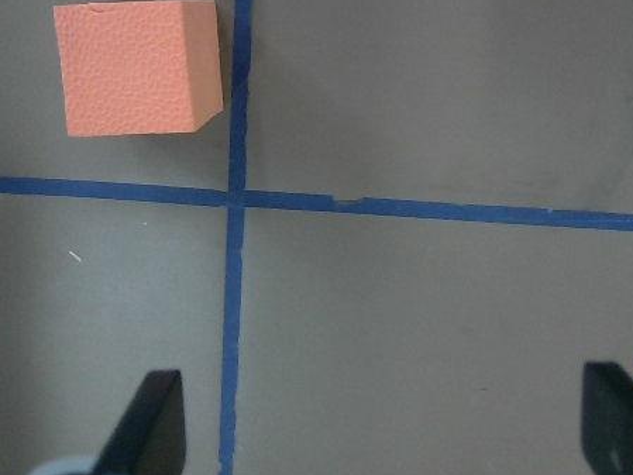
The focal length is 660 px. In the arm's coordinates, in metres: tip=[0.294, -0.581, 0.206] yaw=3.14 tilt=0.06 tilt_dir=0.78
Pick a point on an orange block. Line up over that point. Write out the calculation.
Orange block: pixel (140, 61)
Where the gripper would land: (369, 195)
Error right in the image ≈ -0.100 m
Error up in the image ≈ 0.078 m
Image right, in the arm's axes = (cos(yaw), sin(yaw)) = (cos(3.14), sin(3.14)) = (-1.000, 0.002)
Image up, in the arm's axes = (-sin(yaw), cos(yaw)) = (-0.002, -1.000)
Move = error right × image right + error up × image up = -0.100 × (-1.000, 0.002) + 0.078 × (-0.002, -1.000) = (0.100, -0.078) m
New position = tip + move = (0.294, -0.581) + (0.100, -0.078) = (0.394, -0.659) m
Length of the move = √(0.100² + (-0.078)²) = 0.127 m
Already lined up (within 0.02 m)? 0.127 ≥ 0.02, so no
